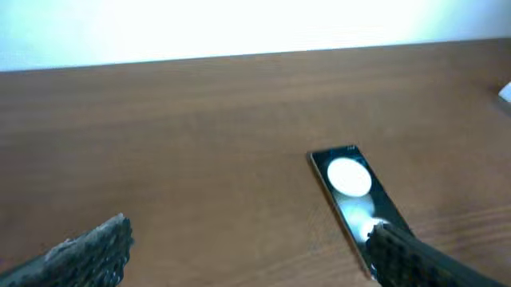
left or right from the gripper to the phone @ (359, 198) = right
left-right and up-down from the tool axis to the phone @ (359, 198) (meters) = 0.125 right and 0.124 down
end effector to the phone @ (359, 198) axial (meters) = 0.179
